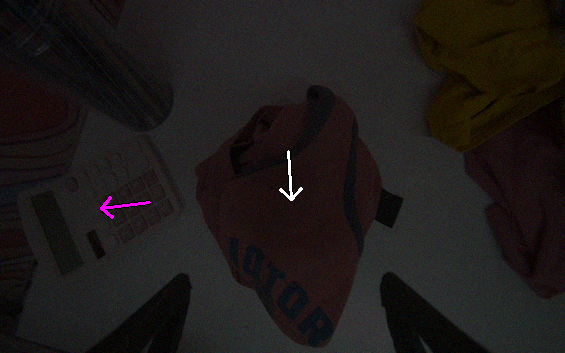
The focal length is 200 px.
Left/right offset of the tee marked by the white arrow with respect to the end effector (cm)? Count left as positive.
-0.8
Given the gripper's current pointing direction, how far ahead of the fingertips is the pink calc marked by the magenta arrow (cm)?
13.9
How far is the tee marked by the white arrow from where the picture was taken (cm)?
16.8
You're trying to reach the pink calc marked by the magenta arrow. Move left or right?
left
